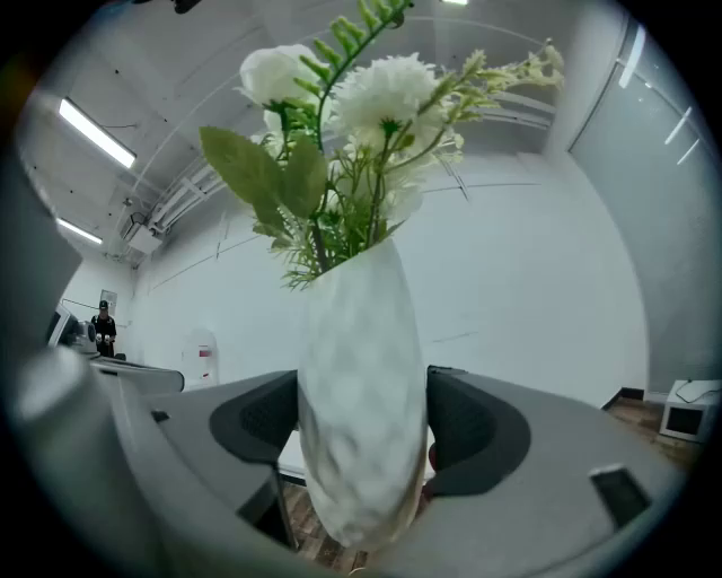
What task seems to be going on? The gripper seems to be picking up or moving a vase of flowers.
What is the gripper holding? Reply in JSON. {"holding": "white vase with flowers"}
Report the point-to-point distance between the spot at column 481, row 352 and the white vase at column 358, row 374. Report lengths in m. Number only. 1.32
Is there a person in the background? Yes, a person in dark clothing is in the background on the left.
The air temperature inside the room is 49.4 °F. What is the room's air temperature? The room's air temperature is 49.4 °F.
